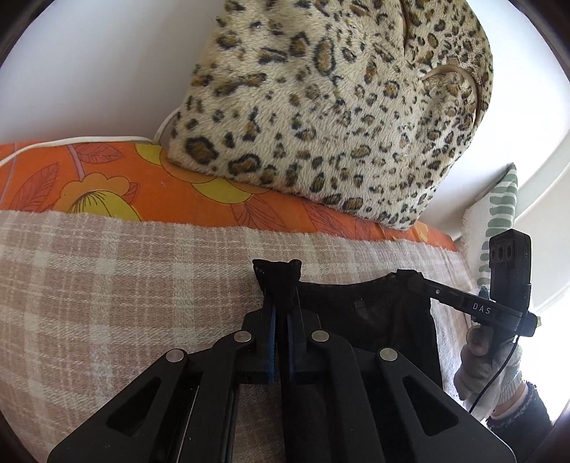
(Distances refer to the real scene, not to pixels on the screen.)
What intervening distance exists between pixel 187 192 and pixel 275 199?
0.077 metres

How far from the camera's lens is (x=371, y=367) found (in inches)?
2.26

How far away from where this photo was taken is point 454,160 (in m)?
0.234

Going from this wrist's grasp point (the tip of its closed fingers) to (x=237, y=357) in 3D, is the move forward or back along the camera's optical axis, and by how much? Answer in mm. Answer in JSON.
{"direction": "back", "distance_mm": 69}

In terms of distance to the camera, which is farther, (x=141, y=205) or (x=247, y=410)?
(x=141, y=205)

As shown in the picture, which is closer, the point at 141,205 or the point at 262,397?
the point at 262,397

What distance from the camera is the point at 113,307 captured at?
3.19 inches

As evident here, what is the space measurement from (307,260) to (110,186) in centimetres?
15.5

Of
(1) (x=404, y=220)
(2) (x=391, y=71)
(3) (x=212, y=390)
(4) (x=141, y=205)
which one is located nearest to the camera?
(3) (x=212, y=390)

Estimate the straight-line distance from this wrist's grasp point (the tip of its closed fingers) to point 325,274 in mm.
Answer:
51

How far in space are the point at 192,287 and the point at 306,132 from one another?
0.143m

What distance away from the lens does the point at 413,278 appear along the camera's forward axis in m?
0.202

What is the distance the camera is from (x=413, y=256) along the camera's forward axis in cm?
28.3

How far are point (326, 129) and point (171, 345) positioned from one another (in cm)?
18.9

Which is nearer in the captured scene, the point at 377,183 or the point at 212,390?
the point at 212,390

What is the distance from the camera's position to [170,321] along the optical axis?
94 mm

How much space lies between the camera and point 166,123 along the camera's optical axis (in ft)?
0.514

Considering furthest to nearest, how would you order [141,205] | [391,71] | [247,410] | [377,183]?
1. [377,183]
2. [391,71]
3. [141,205]
4. [247,410]

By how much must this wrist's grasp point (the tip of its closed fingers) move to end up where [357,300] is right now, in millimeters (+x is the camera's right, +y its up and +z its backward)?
(60, -16, -28)

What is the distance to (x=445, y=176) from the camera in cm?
25.3

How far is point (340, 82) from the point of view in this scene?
145 millimetres

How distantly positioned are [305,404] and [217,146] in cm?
16.9

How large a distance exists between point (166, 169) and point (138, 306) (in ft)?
0.349

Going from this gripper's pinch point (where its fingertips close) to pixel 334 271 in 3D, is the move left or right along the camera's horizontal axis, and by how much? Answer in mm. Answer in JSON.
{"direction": "right", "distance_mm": 44}

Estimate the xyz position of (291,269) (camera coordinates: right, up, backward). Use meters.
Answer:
(0.005, -0.016, -0.104)

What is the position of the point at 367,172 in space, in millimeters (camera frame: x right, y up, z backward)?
(90, 65, -211)

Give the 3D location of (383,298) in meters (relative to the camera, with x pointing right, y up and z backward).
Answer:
(0.091, -0.057, -0.175)
